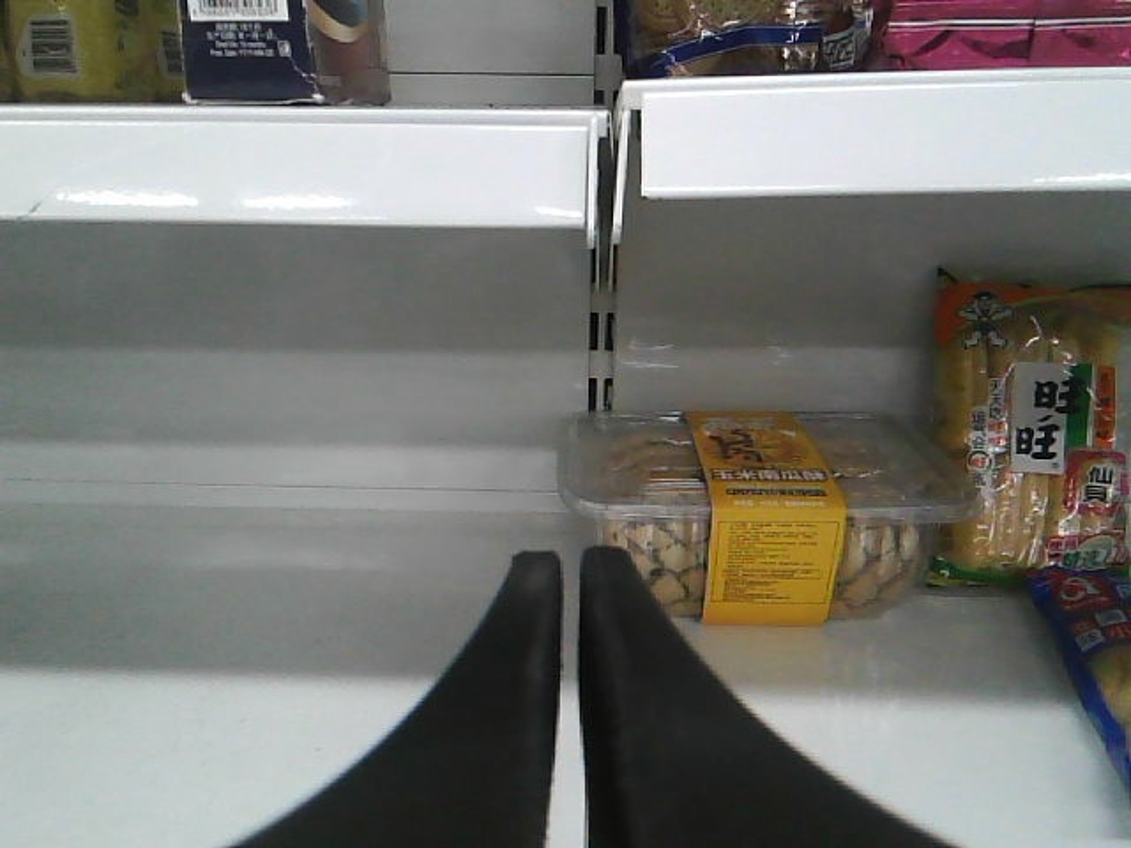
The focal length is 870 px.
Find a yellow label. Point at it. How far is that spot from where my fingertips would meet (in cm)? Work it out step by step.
Where the fingertips would meet: pixel (571, 614), depth ~ 12.0 cm
Yellow label: pixel (780, 513), depth ~ 48.6 cm
Forward = object depth - fingertip depth = 48.6 - 12.0 = 36.6 cm
Right of the fingertips ~ 11.6 cm
Down from the fingertips ~ 3.5 cm
Distance = sqrt(forward**2 + right**2 + down**2) = sqrt(36.6**2 + 11.6**2 + 3.5**2) = 38.6 cm
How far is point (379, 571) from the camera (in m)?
0.593
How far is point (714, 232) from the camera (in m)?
0.599
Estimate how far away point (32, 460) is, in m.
0.676
